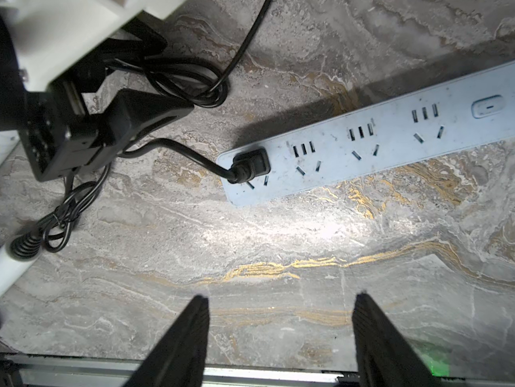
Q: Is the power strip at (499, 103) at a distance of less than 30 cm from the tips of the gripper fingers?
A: yes
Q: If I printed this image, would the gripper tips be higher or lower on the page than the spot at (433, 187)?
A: The gripper tips are lower in the image.
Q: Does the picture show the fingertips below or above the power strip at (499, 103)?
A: The fingertips appear below the power strip at (499, 103) in the picture.
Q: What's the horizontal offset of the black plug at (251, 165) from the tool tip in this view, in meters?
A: It's 0.025 m to the left.
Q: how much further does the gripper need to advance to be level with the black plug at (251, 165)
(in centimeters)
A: About 10.9 cm.
